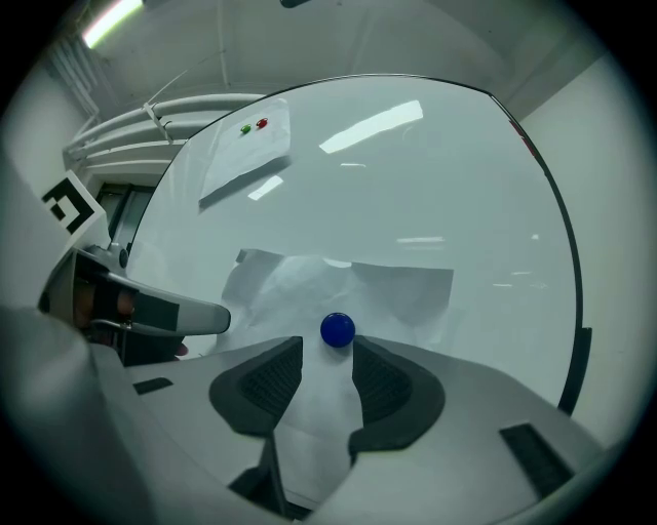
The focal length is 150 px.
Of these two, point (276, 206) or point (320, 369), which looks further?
point (276, 206)

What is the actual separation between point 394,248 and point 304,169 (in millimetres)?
154

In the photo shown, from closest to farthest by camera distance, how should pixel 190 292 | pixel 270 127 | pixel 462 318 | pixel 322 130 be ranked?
pixel 462 318, pixel 190 292, pixel 322 130, pixel 270 127

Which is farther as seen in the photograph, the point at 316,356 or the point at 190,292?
the point at 190,292

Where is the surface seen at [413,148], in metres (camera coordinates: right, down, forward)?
(0.110, -0.145, 0.160)

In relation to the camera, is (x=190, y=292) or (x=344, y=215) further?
(x=190, y=292)

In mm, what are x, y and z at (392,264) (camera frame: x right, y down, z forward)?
(57, 4, 131)

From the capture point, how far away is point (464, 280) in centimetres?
11.1

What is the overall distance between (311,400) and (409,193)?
0.739 ft

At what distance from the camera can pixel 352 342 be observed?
120 mm

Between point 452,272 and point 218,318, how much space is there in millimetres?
206

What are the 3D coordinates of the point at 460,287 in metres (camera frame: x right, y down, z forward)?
(0.116, 0.025, 0.111)

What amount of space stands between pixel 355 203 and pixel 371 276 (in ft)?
0.26

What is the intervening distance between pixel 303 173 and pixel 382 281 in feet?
0.54

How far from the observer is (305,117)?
0.772ft

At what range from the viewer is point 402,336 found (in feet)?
0.37

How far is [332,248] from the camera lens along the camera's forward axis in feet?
0.49

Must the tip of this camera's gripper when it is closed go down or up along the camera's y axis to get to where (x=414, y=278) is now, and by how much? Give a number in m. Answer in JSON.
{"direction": "up", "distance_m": 0.037}

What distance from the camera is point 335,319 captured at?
123mm

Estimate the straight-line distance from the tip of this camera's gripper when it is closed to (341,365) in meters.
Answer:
0.04

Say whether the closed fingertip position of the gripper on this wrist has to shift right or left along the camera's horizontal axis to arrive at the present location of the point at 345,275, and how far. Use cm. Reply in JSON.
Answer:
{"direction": "right", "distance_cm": 2.2}

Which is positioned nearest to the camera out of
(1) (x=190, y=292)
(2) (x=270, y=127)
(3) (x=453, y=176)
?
(3) (x=453, y=176)

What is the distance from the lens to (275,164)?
208mm

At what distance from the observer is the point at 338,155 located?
0.18m

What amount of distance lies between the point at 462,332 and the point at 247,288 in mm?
209

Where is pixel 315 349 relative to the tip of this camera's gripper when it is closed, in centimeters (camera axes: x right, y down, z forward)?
(-0.4, 2.6, 1.9)

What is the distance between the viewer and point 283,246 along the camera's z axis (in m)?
0.16
